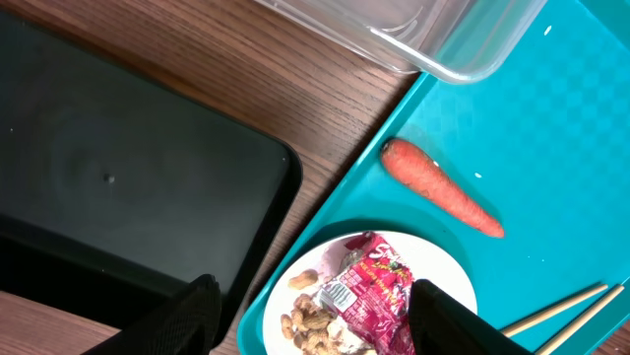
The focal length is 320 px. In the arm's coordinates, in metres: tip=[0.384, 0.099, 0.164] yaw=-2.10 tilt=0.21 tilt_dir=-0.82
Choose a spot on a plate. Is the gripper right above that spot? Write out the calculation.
Plate: pixel (434, 266)
Spot straight below the gripper: (302, 169)
Error right in the image ≈ 0.111 m
Error up in the image ≈ -0.081 m
Image right, in the arm's axes = (cos(yaw), sin(yaw)) = (cos(-2.10), sin(-2.10)) = (-0.505, -0.863)
Image up, in the arm's axes = (-sin(yaw), cos(yaw)) = (0.863, -0.505)
Move = error right × image right + error up × image up = 0.111 × (-0.505, -0.863) + (-0.081) × (0.863, -0.505) = (-0.126, -0.055) m
Goal = tip + move = (0.384, 0.099) + (-0.126, -0.055) = (0.258, 0.044) m
Distance to move = √((-0.126)² + (-0.055)²) = 0.137 m
Lined up (within 0.02 m)? 0.137 ≥ 0.02, so no
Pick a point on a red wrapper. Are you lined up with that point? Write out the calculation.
Red wrapper: pixel (366, 294)
Spot straight below the gripper: (302, 169)
Error right in the image ≈ 0.054 m
Error up in the image ≈ -0.104 m
Image right, in the arm's axes = (cos(yaw), sin(yaw)) = (cos(-2.10), sin(-2.10)) = (-0.505, -0.863)
Image up, in the arm's axes = (-sin(yaw), cos(yaw)) = (0.863, -0.505)
Move = error right × image right + error up × image up = 0.054 × (-0.505, -0.863) + (-0.104) × (0.863, -0.505) = (-0.117, 0.006) m
Goal = tip + move = (0.384, 0.099) + (-0.117, 0.006) = (0.267, 0.105) m
Distance to move = √((-0.117)² + 0.006²) = 0.117 m
Lined up (within 0.02 m)? 0.117 ≥ 0.02, so no
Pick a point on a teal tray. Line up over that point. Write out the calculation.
Teal tray: pixel (524, 132)
Spot straight below the gripper: (302, 169)
Error right in the image ≈ 0.178 m
Error up in the image ≈ 0.030 m
Image right, in the arm's axes = (cos(yaw), sin(yaw)) = (cos(-2.10), sin(-2.10)) = (-0.505, -0.863)
Image up, in the arm's axes = (-sin(yaw), cos(yaw)) = (0.863, -0.505)
Move = error right × image right + error up × image up = 0.178 × (-0.505, -0.863) + 0.030 × (0.863, -0.505) = (-0.064, -0.169) m
Goal = tip + move = (0.384, 0.099) + (-0.064, -0.169) = (0.320, -0.070) m
Distance to move = √((-0.064)² + (-0.169)²) = 0.181 m
Lined up already (within 0.02 m)? 0.181 ≥ 0.02, so no
